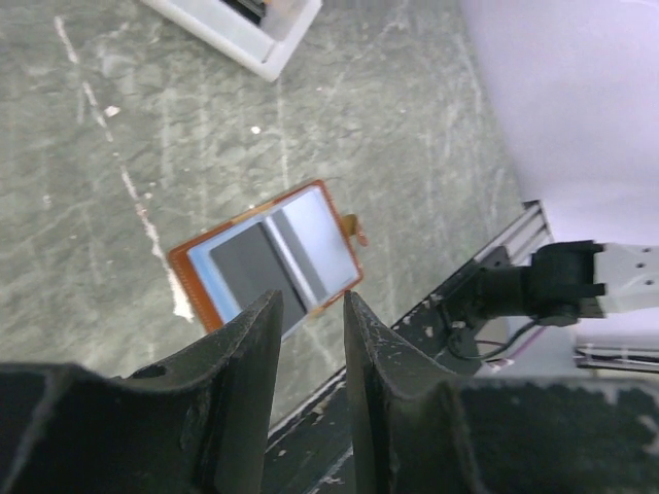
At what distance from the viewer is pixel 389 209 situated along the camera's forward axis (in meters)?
0.446

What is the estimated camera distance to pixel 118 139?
10.54 inches

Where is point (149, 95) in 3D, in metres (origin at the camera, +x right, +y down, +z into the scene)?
(-0.128, -0.111, 0.286)

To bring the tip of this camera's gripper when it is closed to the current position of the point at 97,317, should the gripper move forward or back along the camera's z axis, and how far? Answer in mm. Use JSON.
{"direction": "forward", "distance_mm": 95}

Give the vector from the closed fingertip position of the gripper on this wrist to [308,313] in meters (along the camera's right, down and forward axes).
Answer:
(-0.018, 0.034, 0.188)

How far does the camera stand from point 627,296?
0.393m

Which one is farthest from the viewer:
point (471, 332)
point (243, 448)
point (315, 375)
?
point (471, 332)

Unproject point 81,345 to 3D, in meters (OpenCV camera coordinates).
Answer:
(-0.146, 0.057, 0.237)

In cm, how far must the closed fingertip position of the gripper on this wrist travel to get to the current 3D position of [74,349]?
17.7

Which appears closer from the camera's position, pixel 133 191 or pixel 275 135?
pixel 133 191

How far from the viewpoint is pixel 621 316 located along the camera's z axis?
27.52 inches

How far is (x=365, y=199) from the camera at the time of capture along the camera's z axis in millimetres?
421

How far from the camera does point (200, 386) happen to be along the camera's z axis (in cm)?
6.1

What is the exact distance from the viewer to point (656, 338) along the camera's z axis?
675mm

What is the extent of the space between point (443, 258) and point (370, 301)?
14.7 cm

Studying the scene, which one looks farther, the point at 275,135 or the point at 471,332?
the point at 471,332

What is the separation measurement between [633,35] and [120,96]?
2.190ft

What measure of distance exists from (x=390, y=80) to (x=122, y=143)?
1.087 ft

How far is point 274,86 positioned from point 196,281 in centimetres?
19.3

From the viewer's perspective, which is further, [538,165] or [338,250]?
[538,165]

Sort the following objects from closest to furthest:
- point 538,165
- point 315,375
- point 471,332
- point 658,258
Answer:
point 315,375 → point 658,258 → point 471,332 → point 538,165

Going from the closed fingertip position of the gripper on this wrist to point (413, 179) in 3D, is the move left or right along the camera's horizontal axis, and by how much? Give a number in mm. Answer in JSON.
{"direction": "right", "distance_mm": 101}

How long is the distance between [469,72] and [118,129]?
0.546 m

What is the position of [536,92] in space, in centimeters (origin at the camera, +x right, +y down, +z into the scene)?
(34.7, -26.2, 66.4)

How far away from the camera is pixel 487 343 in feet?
1.741

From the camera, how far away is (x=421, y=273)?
1.530 feet

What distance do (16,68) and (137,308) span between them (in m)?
0.159
